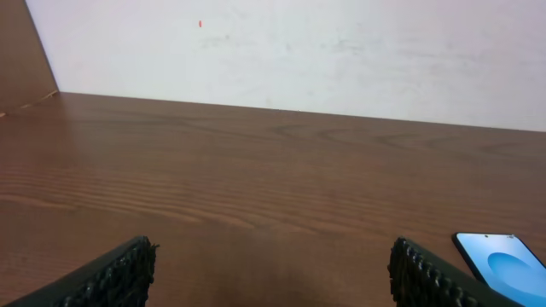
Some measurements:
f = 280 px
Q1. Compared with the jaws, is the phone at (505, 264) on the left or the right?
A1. That's right.

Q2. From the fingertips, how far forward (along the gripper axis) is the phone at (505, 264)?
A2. 137 millimetres more.

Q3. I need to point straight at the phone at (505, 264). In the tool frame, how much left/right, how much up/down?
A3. Shift 242 millimetres right and 159 millimetres down.

